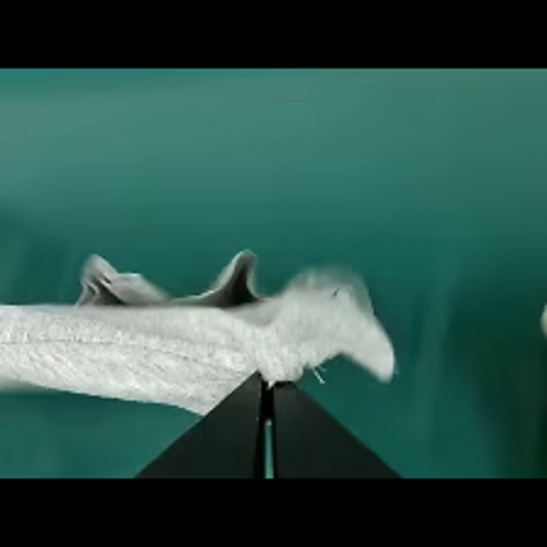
Give me the depth of the surface at (x=247, y=399). Tell me briefly.
Answer: Roughly 14.2 cm.
So how far away from us is the surface at (x=299, y=406) in this picture? Tell me briefly.
Answer: 13.8 cm or so.
Tell me how far into the scene the surface at (x=211, y=450) sits, measured from the camera. Answer in a sentence.
Answer: I'd say 11.4 cm.
What distance is the surface at (x=213, y=438) from the camera at? Tell me briefly.
Answer: Approximately 12.0 cm.
Camera-to-surface at (x=308, y=448) range? Tell me briefly.
Answer: About 11.5 cm.
Give me the range from the camera to the surface at (x=318, y=460). Answer in a sentence.
Answer: The camera is 10.9 cm from the surface at (x=318, y=460).
